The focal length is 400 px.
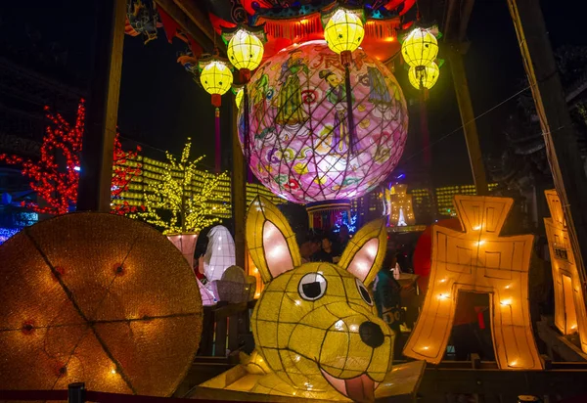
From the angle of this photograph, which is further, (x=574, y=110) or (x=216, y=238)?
(x=574, y=110)

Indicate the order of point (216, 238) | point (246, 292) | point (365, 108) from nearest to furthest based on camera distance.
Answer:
point (365, 108) < point (246, 292) < point (216, 238)

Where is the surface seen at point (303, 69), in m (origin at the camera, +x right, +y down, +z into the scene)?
(0.09, -1.17, 3.54)

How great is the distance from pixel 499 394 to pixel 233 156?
5005 mm

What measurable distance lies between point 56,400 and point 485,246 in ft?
9.65

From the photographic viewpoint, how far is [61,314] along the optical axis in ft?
5.73

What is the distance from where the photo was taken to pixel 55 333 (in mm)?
1729

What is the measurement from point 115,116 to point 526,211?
49.9 feet

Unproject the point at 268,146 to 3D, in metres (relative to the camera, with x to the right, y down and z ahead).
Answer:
(-0.23, -0.50, 3.64)

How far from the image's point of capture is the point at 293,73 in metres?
3.53

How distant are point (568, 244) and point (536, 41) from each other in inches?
61.9

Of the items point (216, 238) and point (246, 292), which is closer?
point (246, 292)

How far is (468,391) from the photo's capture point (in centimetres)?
251

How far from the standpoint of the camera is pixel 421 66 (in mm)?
4320

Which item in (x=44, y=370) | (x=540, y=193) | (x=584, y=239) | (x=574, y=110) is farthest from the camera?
(x=540, y=193)

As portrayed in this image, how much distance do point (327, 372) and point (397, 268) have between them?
27.8 feet

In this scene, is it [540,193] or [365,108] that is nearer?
[365,108]

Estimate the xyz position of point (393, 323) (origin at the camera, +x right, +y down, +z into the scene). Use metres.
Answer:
(1.18, 1.44, 4.71)

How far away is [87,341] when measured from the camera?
175 cm

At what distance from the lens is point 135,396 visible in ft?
4.89

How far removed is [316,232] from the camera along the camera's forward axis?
462 centimetres

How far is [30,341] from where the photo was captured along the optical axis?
170cm

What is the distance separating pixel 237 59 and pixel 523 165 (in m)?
12.8
